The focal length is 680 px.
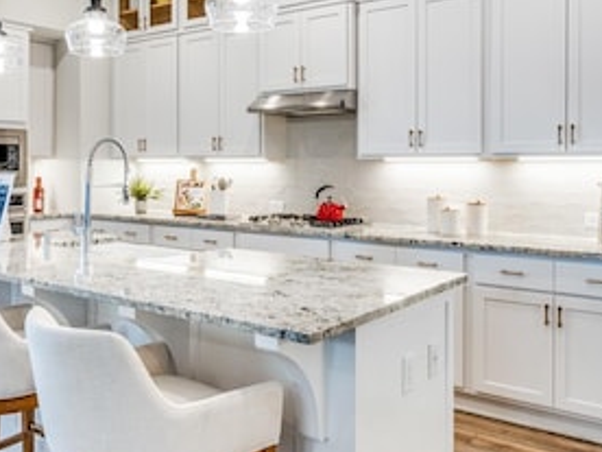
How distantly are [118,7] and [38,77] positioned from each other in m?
0.91

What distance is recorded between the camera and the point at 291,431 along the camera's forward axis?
6.64ft

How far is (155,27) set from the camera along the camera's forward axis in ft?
17.4

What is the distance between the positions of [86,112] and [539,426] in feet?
13.0

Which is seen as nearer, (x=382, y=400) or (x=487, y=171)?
(x=382, y=400)

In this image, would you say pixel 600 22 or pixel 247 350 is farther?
pixel 600 22

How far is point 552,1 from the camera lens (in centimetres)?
359

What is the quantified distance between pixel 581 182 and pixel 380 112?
1.17 m

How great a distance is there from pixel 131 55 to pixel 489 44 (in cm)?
295

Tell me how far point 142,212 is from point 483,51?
2986 millimetres

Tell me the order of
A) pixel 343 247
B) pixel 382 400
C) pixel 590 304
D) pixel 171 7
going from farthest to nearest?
1. pixel 171 7
2. pixel 343 247
3. pixel 590 304
4. pixel 382 400

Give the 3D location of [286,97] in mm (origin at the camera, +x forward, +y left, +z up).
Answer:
(4477, 108, 861)

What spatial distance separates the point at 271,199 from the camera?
5071 millimetres

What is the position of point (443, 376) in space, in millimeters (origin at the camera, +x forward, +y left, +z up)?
(2474, -485, -518)

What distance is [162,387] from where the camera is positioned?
2.01 metres

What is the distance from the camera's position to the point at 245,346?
2.10 meters

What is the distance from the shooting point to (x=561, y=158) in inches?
148

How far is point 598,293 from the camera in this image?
10.8 feet

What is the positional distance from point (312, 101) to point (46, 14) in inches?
88.9

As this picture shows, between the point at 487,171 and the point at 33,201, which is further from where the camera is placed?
the point at 33,201

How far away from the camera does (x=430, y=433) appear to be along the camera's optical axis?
7.91 feet

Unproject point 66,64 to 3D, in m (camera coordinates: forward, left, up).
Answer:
(5.42, 1.96, 1.35)

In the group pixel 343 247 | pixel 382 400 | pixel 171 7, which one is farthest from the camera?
pixel 171 7
